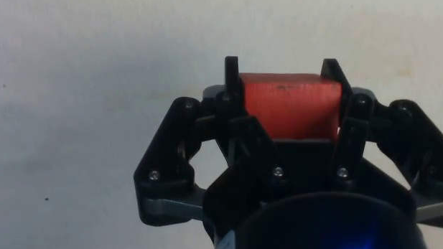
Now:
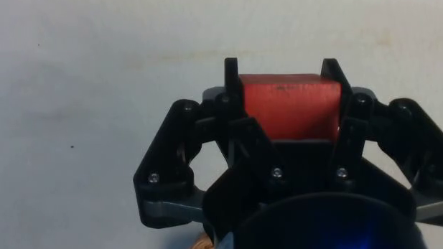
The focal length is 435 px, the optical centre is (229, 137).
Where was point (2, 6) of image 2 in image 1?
out of view
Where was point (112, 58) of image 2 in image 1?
[92, 98]
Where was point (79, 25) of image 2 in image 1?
[52, 62]
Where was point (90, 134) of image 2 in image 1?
[67, 185]
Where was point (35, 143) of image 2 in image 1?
[3, 198]
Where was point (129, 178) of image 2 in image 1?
[115, 231]
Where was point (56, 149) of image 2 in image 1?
[28, 203]
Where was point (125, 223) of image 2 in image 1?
out of view
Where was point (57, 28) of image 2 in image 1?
[25, 66]
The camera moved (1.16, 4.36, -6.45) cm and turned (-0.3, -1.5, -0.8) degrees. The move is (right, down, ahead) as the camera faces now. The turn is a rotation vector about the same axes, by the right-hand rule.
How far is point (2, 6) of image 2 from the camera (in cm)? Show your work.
Match in image 1: out of view, so can't triangulate
Estimated depth: about 40.5 cm
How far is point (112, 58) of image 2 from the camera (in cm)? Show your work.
Match in image 1: (92, 98)
Lens distortion: small
Corrected for the turn = (92, 98) rotated by (0.3, 1.5, 0.8) degrees = (105, 94)
Shift in y = 94 - 58 = 36 px
Pixels from centre = 94 - 137 = -43 px
Depth = (focal length * move down - pixels from centre * move ahead) / shift = (435 * 4.36 - (-43) * (-6.45)) / 36 = (1896.6 - 277.35) / 36 = 1619.25 / 36 = 45.0 cm
